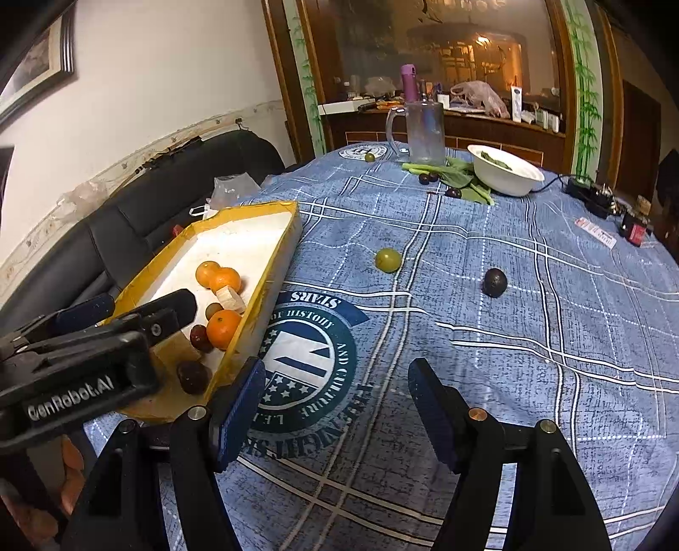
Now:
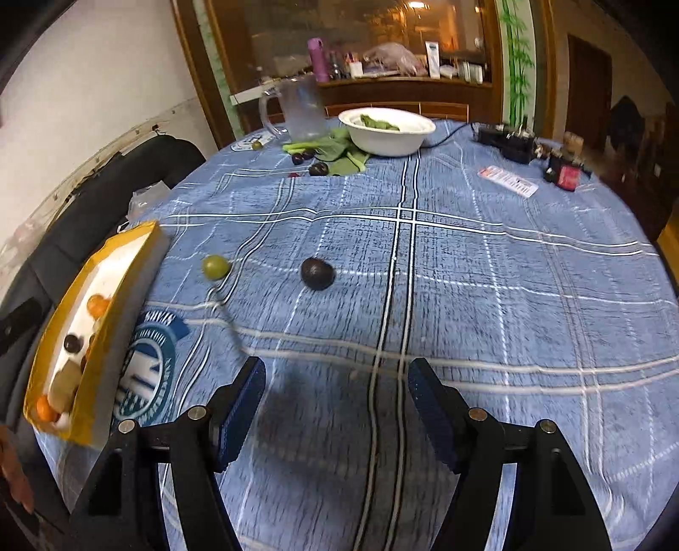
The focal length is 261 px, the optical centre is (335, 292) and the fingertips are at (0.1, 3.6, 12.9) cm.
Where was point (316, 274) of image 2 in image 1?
[498, 284]
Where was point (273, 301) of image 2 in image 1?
[461, 301]
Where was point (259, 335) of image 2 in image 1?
[454, 328]
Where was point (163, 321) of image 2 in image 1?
[323, 304]
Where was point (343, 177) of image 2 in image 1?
[486, 206]
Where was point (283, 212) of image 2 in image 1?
[435, 224]
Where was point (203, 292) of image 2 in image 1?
[380, 282]
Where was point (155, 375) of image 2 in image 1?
[322, 360]
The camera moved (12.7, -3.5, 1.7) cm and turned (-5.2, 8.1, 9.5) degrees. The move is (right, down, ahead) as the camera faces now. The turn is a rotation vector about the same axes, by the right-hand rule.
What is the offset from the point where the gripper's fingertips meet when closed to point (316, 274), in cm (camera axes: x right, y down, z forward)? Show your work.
In image 1: (498, 284)
Lens distortion: too large to triangulate
Depth ≈ 19.8 cm
Right of the camera = (x - centre x) * depth / focal length = (316 - 335) * 19.8 / 261 = -1.4 cm
Down from the camera = (y - centre y) * depth / focal length = (274 - 292) * 19.8 / 261 = -1.4 cm
From the fingertips = (right, down, depth) - fingertips = (-1.4, -1.4, 19.8) - (0.1, 3.6, 12.9) = (-1.5, -5.0, 6.9) cm
If I closed now, would that point be between the fingertips? no
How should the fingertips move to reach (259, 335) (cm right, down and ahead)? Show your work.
In image 1: (454, 328)
Lens distortion: too large to triangulate
Depth ≈ 18.7 cm
Right of the camera ≈ -5.6 cm
Down from the camera ≈ 3.2 cm
From the fingertips = (right, down, depth) - fingertips = (-5.6, 3.2, 18.7) - (0.1, 3.6, 12.9) = (-5.7, -0.4, 5.8) cm
If I closed now, would that point be between the fingertips? no
